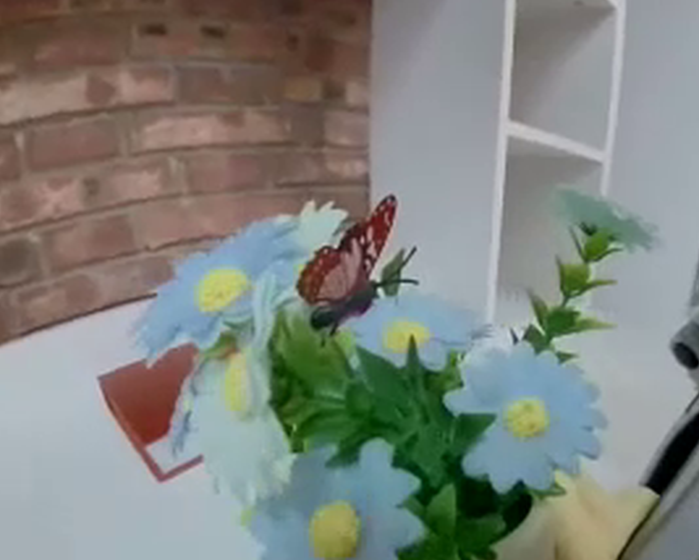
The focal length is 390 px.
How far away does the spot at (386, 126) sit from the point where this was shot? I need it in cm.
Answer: Depth: 56.9 cm.
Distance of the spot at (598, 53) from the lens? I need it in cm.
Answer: Approximately 54.2 cm.
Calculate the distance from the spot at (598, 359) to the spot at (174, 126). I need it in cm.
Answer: approx 61.6 cm
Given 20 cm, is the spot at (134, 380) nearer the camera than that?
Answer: No.
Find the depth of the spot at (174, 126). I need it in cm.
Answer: Its depth is about 53.5 cm.
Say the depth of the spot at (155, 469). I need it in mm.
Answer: About 269 mm from the camera.
